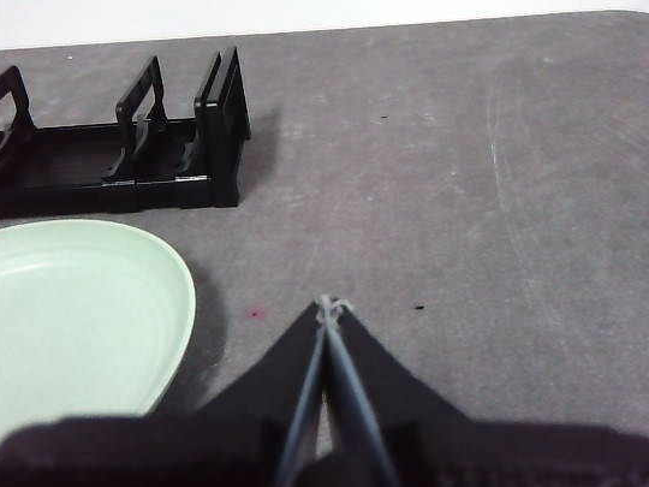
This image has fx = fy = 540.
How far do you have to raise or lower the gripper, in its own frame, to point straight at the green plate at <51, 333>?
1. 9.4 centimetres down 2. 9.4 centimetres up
1
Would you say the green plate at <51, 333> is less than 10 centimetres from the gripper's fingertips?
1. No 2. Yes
1
